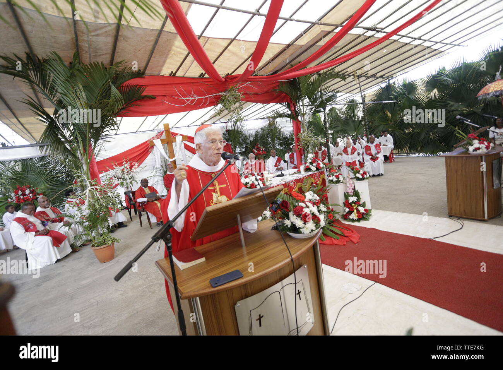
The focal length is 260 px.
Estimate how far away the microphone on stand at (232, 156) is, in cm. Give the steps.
Endpoints: (221, 154), (242, 159)
Real size ~ 15.4 cm
Size in pixels = sqrt((242 - 221)**2 + (159 - 154)**2) = 22 px
Depth = focal length * real size / size in pixels = 260 * 15.4 / 22 = 182.0 cm
